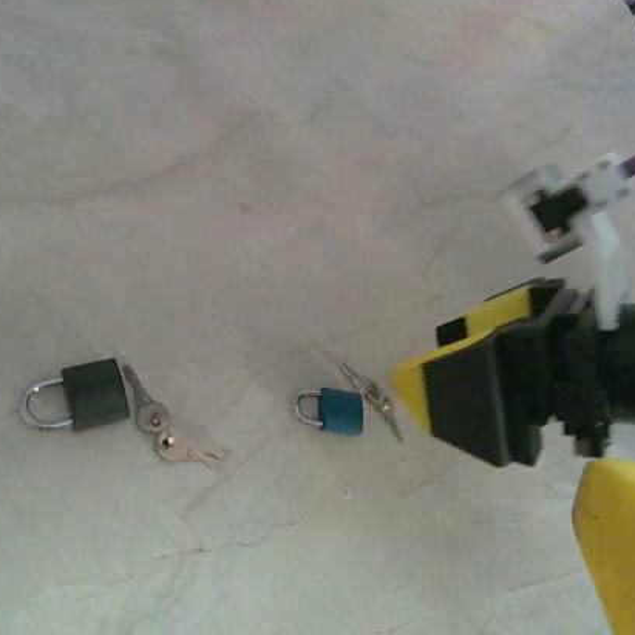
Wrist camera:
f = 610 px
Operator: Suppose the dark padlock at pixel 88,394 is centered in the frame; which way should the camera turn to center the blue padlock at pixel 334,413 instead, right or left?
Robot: Right.
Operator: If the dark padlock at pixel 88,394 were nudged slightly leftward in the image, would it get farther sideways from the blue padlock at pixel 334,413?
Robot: Yes.
